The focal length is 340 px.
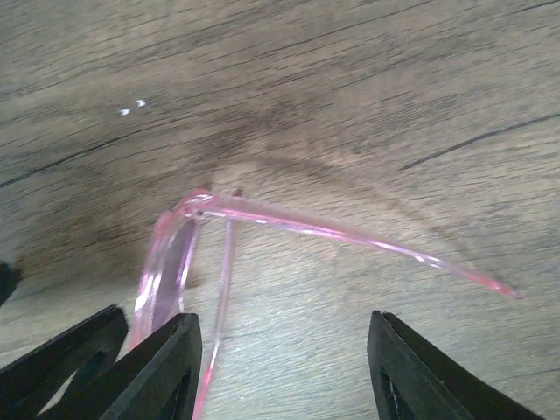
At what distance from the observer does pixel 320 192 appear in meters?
0.147

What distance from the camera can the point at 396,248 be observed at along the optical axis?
151 mm

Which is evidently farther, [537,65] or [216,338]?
[216,338]

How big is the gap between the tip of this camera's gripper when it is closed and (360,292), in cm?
7.2

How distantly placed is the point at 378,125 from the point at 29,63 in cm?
14.8

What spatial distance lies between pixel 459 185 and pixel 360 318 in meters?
0.074

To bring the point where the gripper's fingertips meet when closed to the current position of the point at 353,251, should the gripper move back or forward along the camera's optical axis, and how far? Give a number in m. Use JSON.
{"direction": "forward", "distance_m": 0.057}

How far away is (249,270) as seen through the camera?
0.518 feet

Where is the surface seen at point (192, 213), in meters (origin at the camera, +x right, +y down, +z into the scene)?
(-0.039, 0.002, 0.153)

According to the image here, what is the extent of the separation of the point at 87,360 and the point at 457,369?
0.392 ft

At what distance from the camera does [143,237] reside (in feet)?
0.516

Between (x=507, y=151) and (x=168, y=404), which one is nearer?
(x=168, y=404)

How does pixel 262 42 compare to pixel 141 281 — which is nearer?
pixel 262 42

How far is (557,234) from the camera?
0.477 feet

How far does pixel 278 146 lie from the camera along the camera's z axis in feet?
0.471

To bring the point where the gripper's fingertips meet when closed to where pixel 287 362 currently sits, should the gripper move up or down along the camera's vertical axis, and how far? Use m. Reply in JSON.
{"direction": "down", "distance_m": 0.041}

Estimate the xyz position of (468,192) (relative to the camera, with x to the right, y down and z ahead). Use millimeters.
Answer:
(80, -8, 143)

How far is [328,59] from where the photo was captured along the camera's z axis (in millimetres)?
134

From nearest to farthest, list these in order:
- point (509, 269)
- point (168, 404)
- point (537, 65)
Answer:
point (168, 404)
point (537, 65)
point (509, 269)

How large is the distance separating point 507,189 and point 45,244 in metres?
0.209

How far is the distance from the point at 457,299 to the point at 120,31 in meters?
0.185

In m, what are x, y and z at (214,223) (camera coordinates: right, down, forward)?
(-0.028, 0.006, 0.153)

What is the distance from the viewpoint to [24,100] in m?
0.145

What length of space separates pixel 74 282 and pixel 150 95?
0.319ft

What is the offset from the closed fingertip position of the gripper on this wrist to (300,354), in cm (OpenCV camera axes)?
(0.9, 3.7, 7.2)

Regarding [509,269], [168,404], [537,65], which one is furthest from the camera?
[509,269]

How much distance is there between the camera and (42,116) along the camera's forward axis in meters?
0.147
